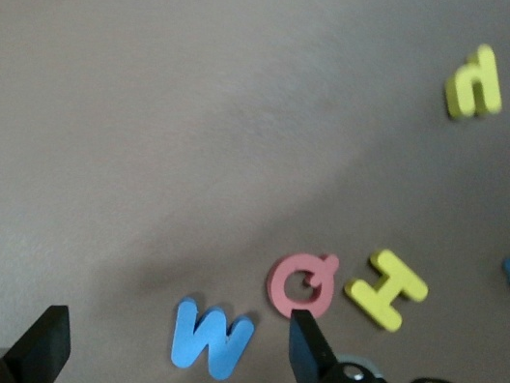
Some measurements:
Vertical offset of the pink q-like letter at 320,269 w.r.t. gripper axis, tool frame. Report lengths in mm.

19 mm up

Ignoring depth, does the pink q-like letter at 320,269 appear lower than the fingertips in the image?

no

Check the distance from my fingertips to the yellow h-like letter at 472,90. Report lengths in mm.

approximately 195 mm

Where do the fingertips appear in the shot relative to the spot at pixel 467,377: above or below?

above

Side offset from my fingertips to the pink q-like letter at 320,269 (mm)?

68 mm to the right

